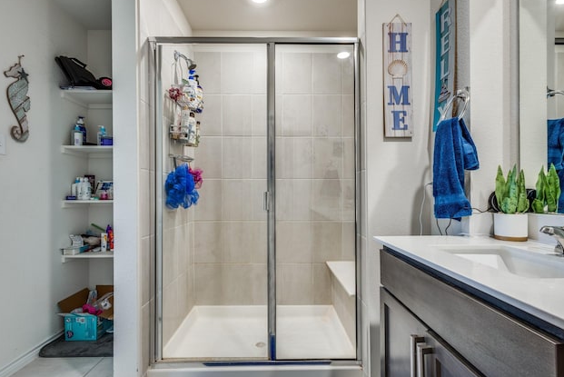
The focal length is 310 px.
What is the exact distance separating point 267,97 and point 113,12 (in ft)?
2.91

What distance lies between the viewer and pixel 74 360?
1.91m

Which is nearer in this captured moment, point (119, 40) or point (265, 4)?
point (119, 40)

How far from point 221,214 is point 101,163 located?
4.27ft

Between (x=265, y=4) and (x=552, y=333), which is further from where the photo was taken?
(x=265, y=4)

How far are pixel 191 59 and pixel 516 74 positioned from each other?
5.46 ft

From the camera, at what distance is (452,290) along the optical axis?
0.73 metres

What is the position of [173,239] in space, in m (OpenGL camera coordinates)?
(-0.66, -0.31, -1.86)

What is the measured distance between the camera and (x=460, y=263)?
80 cm

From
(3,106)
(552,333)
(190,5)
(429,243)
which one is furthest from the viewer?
(190,5)

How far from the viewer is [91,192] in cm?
244

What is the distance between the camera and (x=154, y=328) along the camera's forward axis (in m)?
1.74

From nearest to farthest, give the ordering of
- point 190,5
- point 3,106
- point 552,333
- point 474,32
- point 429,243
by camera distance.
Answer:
point 552,333 → point 429,243 → point 474,32 → point 3,106 → point 190,5

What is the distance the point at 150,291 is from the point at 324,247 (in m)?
1.07

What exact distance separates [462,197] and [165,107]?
1610mm

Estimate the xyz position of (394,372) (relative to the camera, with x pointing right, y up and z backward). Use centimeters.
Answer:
(39, -63, -107)

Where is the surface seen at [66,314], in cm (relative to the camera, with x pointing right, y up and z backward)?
(-150, -88, -214)

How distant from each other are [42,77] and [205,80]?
1.19 m

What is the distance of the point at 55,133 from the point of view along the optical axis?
7.23 feet

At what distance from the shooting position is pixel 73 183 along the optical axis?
2.36 m

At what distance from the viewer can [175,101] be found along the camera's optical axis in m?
1.85

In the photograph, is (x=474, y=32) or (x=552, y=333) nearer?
(x=552, y=333)

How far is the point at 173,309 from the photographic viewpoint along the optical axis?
1850 mm
